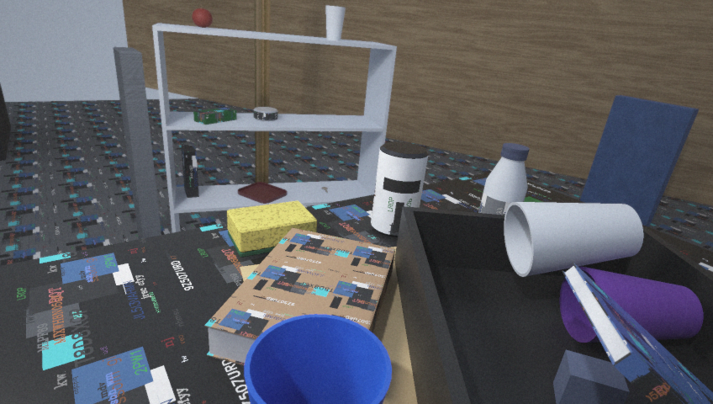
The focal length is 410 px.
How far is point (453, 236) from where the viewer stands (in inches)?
19.40

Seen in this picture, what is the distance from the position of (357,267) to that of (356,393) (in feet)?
0.57

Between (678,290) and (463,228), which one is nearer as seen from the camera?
(678,290)

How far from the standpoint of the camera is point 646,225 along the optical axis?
7.718 feet

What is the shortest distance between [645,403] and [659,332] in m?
0.07

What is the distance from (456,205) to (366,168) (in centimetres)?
100.2

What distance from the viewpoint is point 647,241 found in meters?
0.48

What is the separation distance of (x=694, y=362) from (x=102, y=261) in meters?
0.62

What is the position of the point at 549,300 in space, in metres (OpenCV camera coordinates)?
(0.218, 0.112, 0.464)

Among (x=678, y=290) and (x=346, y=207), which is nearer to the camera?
(x=678, y=290)

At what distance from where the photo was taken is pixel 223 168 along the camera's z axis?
259.8cm

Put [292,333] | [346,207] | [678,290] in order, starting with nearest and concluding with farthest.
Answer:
[292,333], [678,290], [346,207]

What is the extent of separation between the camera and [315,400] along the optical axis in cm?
28.6

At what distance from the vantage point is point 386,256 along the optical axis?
463 mm

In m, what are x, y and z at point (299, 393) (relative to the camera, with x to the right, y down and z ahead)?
(-0.039, 0.132, 0.282)

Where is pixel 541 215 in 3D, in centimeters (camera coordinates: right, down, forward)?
(17.6, 1.2, 38.9)

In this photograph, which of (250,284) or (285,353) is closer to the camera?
(285,353)

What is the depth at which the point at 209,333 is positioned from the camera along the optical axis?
0.34 metres

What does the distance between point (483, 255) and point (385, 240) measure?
13.2 centimetres

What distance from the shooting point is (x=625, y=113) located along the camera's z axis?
2.33 meters

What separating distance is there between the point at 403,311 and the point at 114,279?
30.5 cm

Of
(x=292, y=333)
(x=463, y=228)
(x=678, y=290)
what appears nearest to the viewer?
(x=292, y=333)

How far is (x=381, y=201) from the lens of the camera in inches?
22.15
